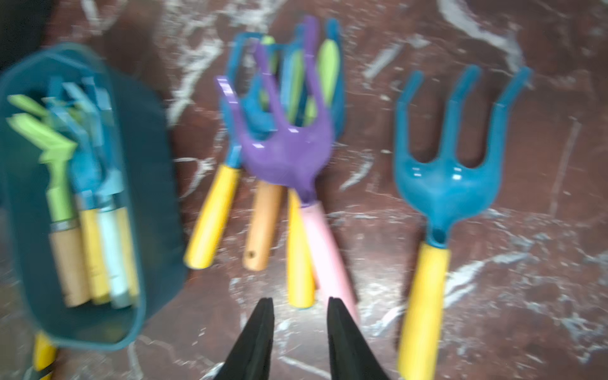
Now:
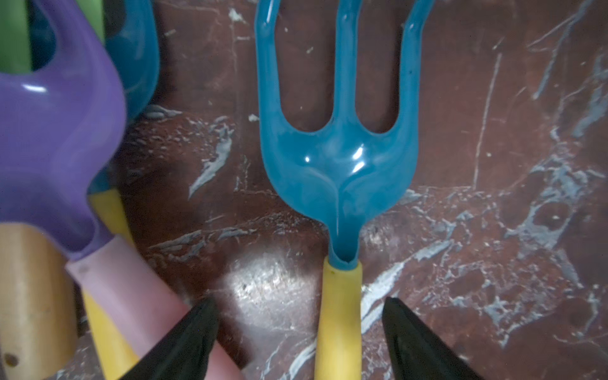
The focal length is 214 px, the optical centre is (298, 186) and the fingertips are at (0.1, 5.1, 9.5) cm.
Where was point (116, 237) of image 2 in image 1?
[318, 201]
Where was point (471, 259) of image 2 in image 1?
[548, 273]
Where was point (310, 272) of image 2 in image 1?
[408, 252]
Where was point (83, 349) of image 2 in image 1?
[267, 266]
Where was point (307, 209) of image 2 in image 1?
[415, 204]
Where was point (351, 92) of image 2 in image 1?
[452, 143]
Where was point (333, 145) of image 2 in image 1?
[437, 172]
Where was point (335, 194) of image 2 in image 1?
[435, 200]
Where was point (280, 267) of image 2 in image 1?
[388, 244]
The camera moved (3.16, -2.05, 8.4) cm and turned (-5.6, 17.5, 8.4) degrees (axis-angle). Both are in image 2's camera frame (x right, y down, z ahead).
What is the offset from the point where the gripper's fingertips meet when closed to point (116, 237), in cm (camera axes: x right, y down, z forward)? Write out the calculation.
Same point in image 1: (318, 201)
Lens distortion: small
With the camera's turn undone = (318, 201) rotated by (5.6, -17.5, -8.4) degrees = (253, 182)
Parallax in x = 253 - 116 = 137 px
Pixels from centre = 253 - 298 = -45 px
Depth = (focal length · move right - pixels from centre · move ahead) / parallax = (214 · 3.16 - (-45) · 8.4) / 137 = (676.24 - (-378)) / 137 = 1054.24 / 137 = 7.7 cm
Right of the camera = (x - centre x) · depth / focal length = (116 - 298) · 7.7 / 214 = -6.5 cm
Down from the camera = (y - centre y) · depth / focal length = (237 - 186) · 7.7 / 214 = 1.8 cm
Offset = (right, down, depth) - fingertips = (-6.5, 1.8, 7.7) - (0.1, 5.1, 9.5) = (-6.6, -3.3, -1.8) cm
Would the fingertips close on that exact spot? no
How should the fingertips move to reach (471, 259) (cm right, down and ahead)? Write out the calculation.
Same point in image 1: (548, 273)
Lens distortion: small
With the camera's turn undone = (548, 273) rotated by (5.6, -17.5, -8.4) degrees = (434, 209)
Parallax in y = 209 - 259 = -50 px
Pixels from centre = 209 - 186 = 23 px
Depth = (focal length · move down - pixels from centre · move ahead) / parallax = (214 · (-2.05) - 23 · 8.4) / (-50) = (-438.7 - 193.2) / (-50) = -631.9 / (-50) = 12.6 cm
Right of the camera ≈ 10.2 cm
Down from the camera ≈ 4.0 cm
Offset = (right, down, depth) - fingertips = (10.2, 4.0, 12.6) - (0.1, 5.1, 9.5) = (10.1, -1.1, 3.1) cm
Would the fingertips close on that exact spot? no
